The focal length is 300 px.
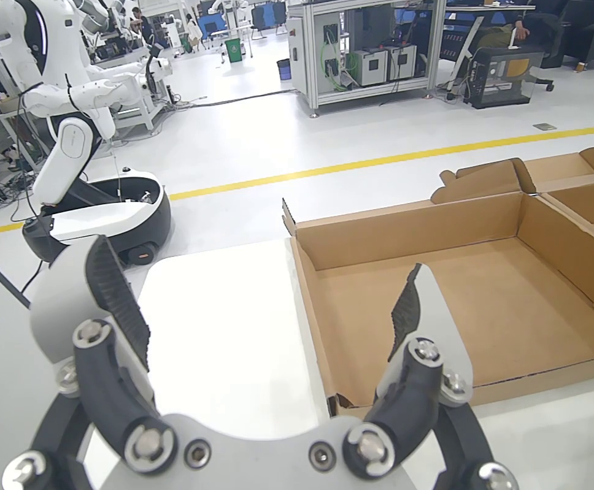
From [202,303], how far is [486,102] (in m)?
3.225

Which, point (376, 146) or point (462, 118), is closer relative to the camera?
point (376, 146)

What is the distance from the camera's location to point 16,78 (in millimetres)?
862

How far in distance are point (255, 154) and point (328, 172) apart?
686 millimetres

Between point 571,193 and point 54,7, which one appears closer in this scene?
point 571,193

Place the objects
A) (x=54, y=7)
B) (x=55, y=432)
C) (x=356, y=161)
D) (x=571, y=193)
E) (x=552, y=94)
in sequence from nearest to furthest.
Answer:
(x=55, y=432) < (x=571, y=193) < (x=54, y=7) < (x=356, y=161) < (x=552, y=94)

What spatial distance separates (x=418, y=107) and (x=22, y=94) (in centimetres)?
285.6

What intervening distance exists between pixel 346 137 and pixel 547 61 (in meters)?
2.512

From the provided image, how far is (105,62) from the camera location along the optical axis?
2642mm

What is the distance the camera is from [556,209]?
0.373m

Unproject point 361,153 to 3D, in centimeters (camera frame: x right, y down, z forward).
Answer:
(46.9, -67.1, 222.3)

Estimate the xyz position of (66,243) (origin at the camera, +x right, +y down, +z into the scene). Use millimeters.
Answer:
(-1070, -7, 1220)

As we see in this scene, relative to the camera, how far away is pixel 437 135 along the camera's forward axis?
7.600 ft

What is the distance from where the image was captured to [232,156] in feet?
7.854

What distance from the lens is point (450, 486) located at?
0.221ft

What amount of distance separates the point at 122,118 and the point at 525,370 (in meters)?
3.905

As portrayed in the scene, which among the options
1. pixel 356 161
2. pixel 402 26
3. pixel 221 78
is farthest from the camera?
pixel 221 78

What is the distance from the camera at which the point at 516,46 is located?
101.34 inches

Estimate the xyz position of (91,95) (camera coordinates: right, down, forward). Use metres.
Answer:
(-0.731, -0.541, 0.948)

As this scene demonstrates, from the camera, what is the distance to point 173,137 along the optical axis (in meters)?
2.927

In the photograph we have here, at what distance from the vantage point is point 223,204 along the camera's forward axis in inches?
74.09

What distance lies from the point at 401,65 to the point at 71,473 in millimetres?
3365

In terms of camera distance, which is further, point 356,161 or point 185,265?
point 356,161
